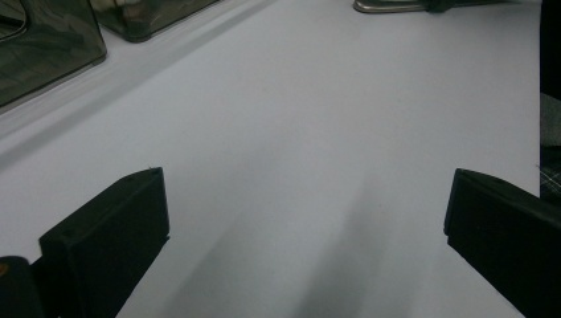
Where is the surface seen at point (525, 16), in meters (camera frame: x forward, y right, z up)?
(0.327, 0.283, 0.162)

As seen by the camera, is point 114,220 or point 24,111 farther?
point 24,111

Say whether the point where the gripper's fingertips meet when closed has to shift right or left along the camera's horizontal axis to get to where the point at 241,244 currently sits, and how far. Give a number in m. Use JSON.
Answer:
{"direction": "left", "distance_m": 0.027}

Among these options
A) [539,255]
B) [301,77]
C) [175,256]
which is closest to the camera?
[539,255]

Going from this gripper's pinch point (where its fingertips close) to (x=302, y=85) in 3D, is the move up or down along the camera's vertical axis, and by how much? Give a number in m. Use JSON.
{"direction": "up", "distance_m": 0.056}

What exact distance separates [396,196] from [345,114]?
6.1 cm

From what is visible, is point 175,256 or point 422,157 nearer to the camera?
point 175,256

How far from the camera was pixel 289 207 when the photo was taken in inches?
5.41

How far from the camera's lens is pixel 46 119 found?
14.6 centimetres

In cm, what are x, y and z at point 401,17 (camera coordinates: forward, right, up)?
(27.8, 11.9, 13.7)

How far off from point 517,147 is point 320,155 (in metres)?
0.139

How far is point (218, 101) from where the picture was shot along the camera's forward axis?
17.3cm

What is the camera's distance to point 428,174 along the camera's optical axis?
0.535 ft

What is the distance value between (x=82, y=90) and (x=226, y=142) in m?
0.089

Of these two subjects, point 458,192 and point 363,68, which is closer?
point 458,192

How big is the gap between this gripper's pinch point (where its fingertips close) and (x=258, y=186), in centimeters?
3.7

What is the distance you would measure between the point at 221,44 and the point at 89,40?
8.2cm

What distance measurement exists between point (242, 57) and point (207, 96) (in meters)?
0.047

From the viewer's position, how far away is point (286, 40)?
0.223 metres

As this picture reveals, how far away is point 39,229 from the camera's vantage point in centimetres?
11.4

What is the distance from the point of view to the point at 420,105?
20.0 centimetres

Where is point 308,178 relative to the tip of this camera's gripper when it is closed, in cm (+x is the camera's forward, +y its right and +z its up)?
(3.7, 0.5, -0.4)

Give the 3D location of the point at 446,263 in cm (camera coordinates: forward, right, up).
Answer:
(13.2, 7.8, -4.9)

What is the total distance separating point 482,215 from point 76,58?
0.203 m

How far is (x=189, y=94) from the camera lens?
0.564 ft

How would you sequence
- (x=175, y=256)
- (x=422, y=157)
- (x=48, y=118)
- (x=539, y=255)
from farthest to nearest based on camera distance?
1. (x=422, y=157)
2. (x=48, y=118)
3. (x=175, y=256)
4. (x=539, y=255)

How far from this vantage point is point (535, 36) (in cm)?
30.0
